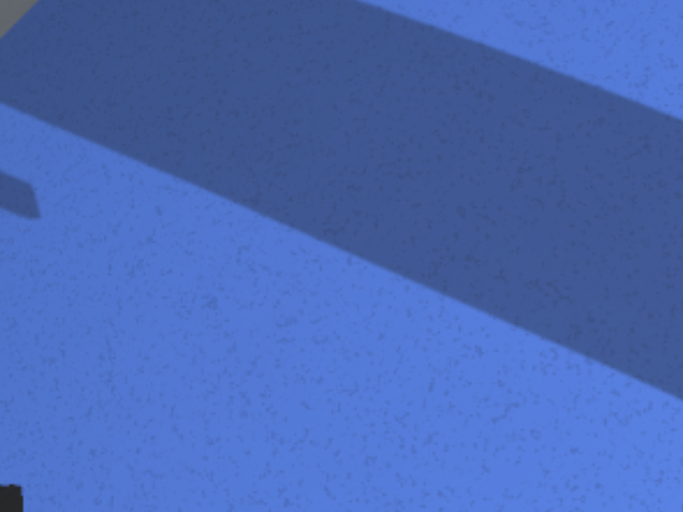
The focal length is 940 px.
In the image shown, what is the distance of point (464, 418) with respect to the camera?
288 millimetres

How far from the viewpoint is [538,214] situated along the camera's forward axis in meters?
0.304

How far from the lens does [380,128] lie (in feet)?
1.093

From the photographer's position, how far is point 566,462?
274 millimetres
